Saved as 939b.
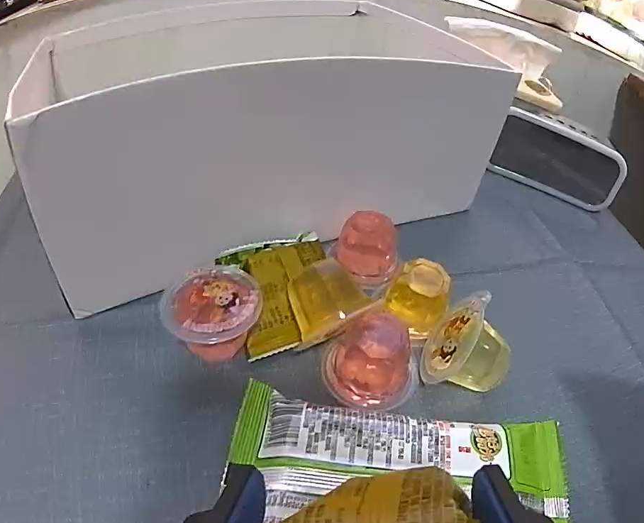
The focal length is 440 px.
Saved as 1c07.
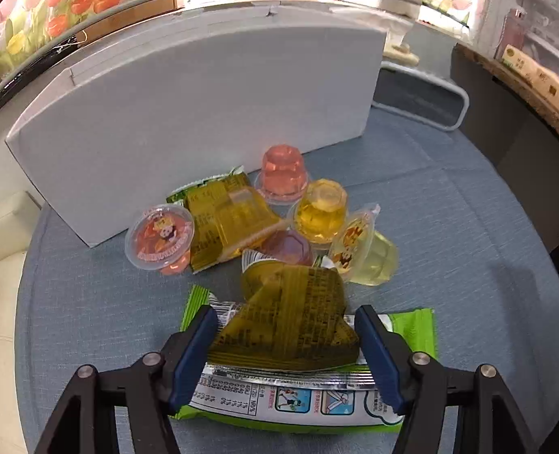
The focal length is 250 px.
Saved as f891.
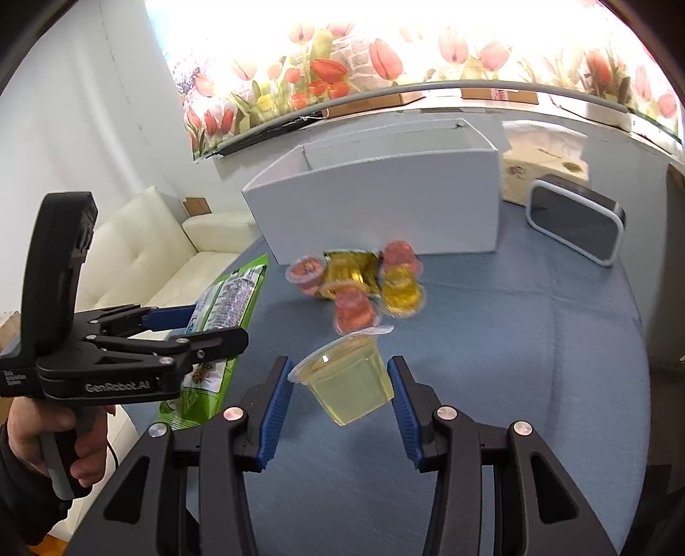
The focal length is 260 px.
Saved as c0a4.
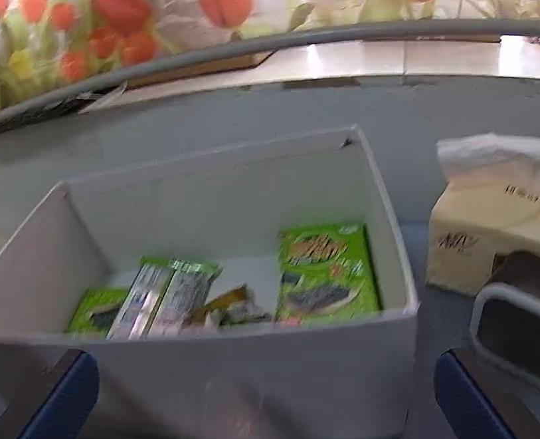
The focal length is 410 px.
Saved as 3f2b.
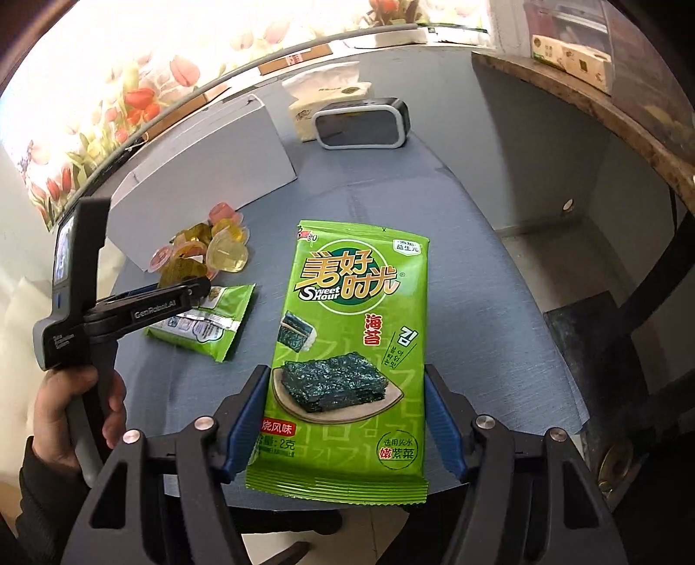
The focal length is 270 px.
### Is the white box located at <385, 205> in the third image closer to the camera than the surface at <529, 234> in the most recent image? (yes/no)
yes

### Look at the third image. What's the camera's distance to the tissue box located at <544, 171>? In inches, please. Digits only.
9.4

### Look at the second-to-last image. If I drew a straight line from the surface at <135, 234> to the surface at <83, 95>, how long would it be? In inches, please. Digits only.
11.0

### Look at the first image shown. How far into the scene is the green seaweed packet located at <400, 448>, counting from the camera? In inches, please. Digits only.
6.3

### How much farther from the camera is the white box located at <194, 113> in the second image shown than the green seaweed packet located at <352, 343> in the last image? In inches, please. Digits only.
1.0

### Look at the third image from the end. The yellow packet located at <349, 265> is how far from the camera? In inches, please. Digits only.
10.7

